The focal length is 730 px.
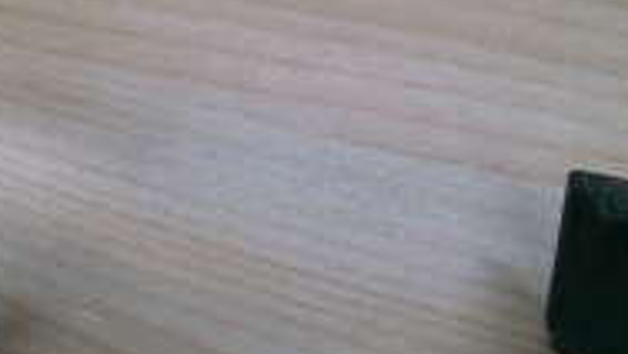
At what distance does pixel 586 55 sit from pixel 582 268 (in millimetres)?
55

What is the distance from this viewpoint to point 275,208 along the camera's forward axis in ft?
0.362

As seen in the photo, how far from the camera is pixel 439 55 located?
127mm

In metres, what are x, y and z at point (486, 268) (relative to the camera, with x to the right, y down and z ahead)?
(0.024, 0.013, 0.111)

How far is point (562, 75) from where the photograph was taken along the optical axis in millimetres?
128

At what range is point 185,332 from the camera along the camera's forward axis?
0.330ft

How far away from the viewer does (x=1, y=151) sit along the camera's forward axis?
0.108 metres

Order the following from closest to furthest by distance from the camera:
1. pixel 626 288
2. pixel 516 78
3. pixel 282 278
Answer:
pixel 626 288
pixel 282 278
pixel 516 78

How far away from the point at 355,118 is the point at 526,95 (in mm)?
29

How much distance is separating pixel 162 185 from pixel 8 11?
4.4 centimetres

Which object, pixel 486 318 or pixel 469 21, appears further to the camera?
pixel 469 21

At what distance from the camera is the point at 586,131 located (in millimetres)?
123

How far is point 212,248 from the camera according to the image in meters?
0.106

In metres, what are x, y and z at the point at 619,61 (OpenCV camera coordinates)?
(0.050, -0.019, 0.130)

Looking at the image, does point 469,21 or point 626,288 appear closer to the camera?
point 626,288

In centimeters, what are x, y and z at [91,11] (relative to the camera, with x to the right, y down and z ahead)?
(-3.9, -2.9, 12.2)

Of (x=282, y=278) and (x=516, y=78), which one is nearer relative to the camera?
(x=282, y=278)

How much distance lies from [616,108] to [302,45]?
5.2 centimetres

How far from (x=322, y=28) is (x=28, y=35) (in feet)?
0.166

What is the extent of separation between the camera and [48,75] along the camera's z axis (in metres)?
0.116

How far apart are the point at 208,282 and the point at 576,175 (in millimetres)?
50

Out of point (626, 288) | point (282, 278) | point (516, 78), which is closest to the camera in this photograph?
point (626, 288)

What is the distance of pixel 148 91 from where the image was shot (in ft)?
0.382
